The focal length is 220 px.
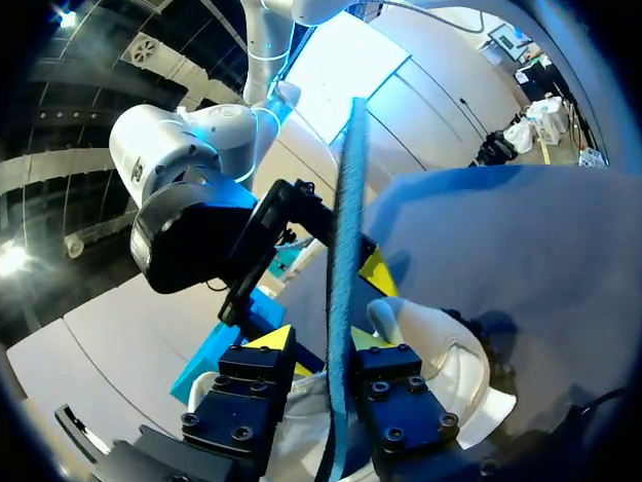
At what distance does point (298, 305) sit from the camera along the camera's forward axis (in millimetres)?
628

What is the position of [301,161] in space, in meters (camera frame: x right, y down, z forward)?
(-0.193, -0.783, 2.048)

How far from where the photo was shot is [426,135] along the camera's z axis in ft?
5.704

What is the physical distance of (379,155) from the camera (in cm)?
190.6

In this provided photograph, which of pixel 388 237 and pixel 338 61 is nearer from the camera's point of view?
pixel 388 237

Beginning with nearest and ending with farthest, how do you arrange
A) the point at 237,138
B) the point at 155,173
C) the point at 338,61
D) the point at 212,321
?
the point at 155,173, the point at 237,138, the point at 338,61, the point at 212,321

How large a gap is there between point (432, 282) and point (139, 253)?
0.297 m

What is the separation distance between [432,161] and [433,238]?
1.931 meters

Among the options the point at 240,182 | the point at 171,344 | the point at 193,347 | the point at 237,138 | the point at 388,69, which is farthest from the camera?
the point at 193,347

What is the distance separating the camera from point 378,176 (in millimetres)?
1991

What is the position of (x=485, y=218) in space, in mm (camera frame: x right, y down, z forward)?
(227, -32, 236)

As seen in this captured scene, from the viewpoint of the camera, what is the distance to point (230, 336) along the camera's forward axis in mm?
442

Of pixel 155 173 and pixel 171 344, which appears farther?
pixel 171 344

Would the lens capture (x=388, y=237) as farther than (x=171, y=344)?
No

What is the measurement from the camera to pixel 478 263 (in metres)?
0.202

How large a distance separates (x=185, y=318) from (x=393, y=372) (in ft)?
8.054

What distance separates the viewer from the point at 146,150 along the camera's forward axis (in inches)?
5.43

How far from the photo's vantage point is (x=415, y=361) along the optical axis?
66 mm

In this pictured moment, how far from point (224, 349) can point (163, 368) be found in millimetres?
1758

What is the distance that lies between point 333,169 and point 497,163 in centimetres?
166.5

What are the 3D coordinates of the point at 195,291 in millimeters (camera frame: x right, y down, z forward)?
(-1479, 590, 2212)

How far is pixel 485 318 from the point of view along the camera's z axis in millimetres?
147

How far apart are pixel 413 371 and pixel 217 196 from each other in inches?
5.33
